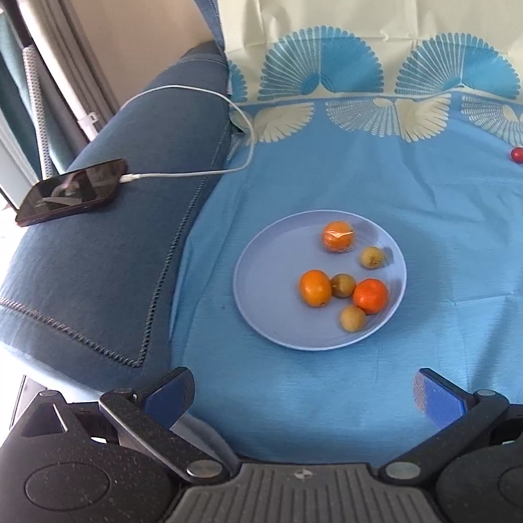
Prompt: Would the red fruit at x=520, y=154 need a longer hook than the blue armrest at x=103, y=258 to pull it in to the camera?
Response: yes

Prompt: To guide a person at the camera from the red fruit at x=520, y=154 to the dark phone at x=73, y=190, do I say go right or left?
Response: left

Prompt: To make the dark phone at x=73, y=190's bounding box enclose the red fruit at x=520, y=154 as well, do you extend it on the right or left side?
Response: right

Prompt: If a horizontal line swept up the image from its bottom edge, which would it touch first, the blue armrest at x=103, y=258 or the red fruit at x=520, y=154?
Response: the blue armrest

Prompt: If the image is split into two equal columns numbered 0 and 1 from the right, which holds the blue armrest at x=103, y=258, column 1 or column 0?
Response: column 1

